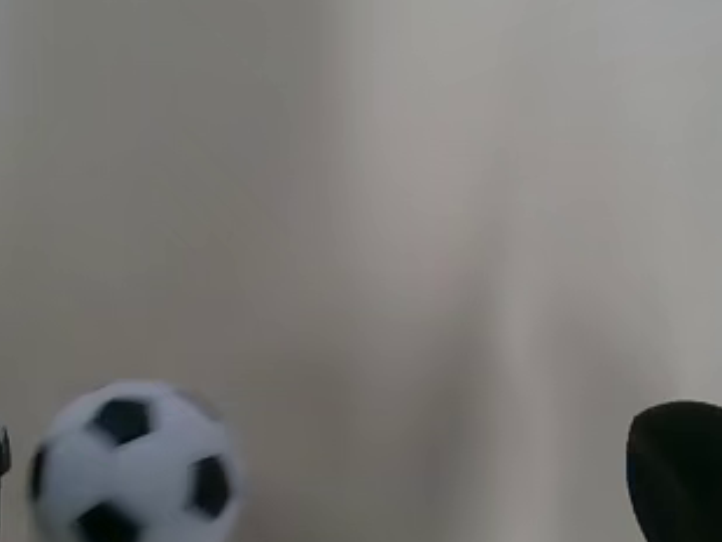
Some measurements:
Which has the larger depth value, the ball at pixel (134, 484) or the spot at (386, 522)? the spot at (386, 522)
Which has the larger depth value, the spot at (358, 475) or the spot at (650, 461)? the spot at (358, 475)
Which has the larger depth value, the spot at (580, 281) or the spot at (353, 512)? the spot at (580, 281)
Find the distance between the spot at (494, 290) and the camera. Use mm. approx. 134 mm
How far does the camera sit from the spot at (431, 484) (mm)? approx. 119 mm
